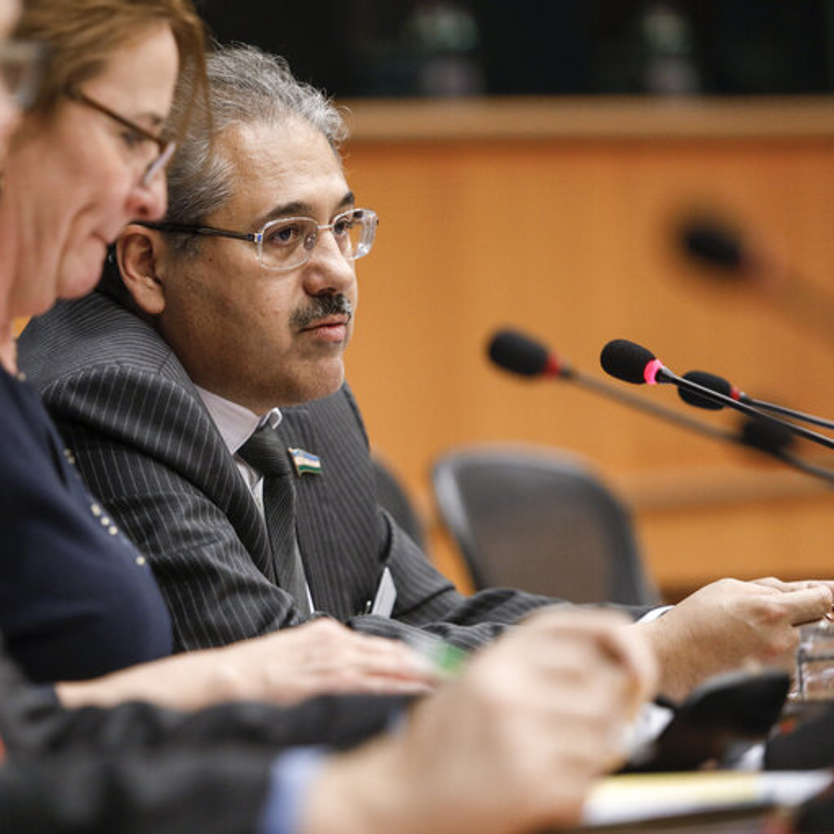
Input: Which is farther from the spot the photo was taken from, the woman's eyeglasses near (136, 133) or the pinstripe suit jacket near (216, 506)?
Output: Of the woman's eyeglasses near (136, 133) and the pinstripe suit jacket near (216, 506), the one farther from the camera is the pinstripe suit jacket.
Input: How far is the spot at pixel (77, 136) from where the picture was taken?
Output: The spot at pixel (77, 136) lies at roughly 156.0 cm from the camera.
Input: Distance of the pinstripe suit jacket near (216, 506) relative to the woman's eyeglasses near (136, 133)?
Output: The real-world distance between the woman's eyeglasses near (136, 133) and the pinstripe suit jacket near (216, 506) is approximately 36.7 cm.
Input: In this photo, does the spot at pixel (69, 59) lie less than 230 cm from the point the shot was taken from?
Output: yes
